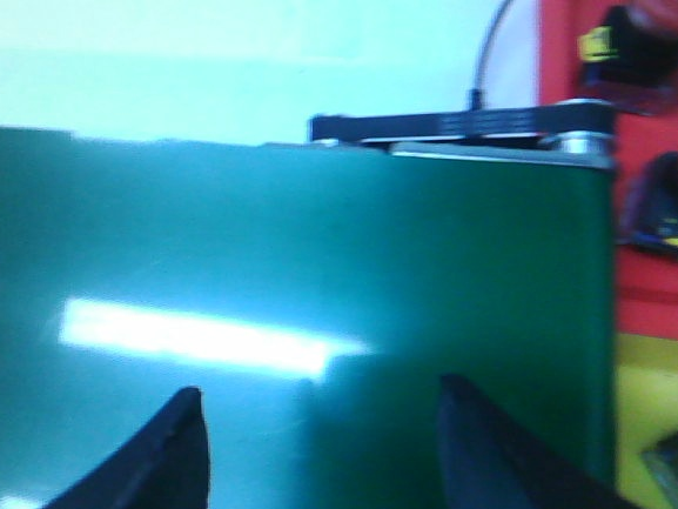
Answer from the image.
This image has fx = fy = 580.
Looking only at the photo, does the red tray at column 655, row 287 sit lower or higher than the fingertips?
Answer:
Higher
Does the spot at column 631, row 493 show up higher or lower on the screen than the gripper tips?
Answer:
Lower
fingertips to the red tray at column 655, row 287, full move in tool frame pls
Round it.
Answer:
14 cm to the right, 3 cm down, 14 cm forward
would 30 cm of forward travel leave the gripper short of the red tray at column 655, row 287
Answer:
No
